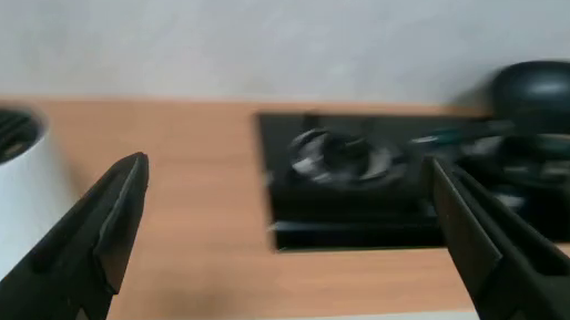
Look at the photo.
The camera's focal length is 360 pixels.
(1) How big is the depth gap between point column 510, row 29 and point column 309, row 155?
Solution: About 21.3 cm.
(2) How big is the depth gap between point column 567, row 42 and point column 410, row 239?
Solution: About 42.1 cm.
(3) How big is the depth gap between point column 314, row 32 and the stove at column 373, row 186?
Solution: About 22.5 cm.
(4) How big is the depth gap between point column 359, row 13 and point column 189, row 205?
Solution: About 31.0 cm.
